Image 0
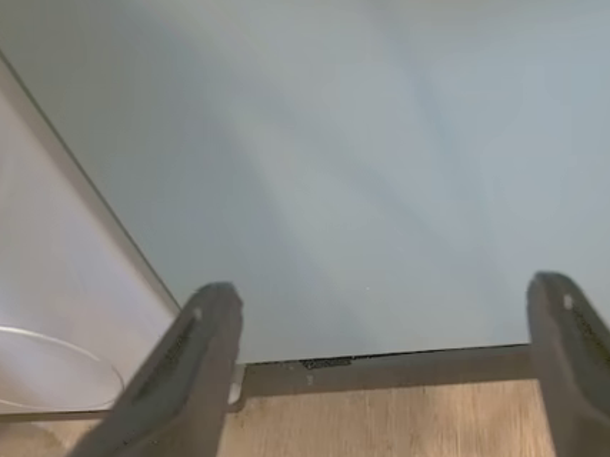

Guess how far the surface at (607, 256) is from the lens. about 29.2 centimeters
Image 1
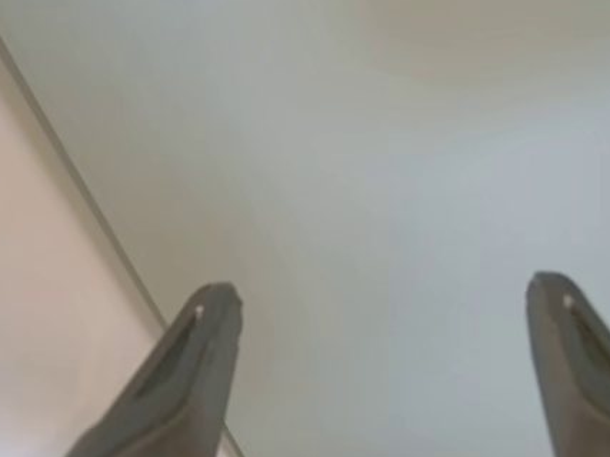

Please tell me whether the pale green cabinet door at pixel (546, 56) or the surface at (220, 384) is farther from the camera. the pale green cabinet door at pixel (546, 56)
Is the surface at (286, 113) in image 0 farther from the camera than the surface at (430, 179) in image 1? nope
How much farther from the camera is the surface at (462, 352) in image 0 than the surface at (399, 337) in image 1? 11.0 centimeters
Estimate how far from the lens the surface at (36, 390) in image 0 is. about 44.7 centimeters
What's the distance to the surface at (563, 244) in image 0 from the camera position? about 28.9 centimeters
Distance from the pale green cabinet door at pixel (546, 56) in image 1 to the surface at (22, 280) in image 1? about 25.4 centimeters
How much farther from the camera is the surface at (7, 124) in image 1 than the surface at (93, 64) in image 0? 5.0 centimeters
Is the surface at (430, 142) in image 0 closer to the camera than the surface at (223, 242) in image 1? yep
